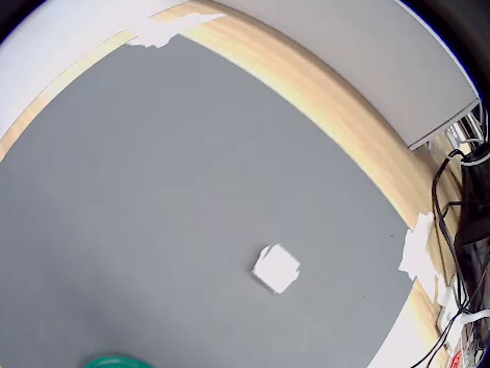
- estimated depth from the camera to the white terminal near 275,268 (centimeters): 19.5
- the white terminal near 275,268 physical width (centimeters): 3.0
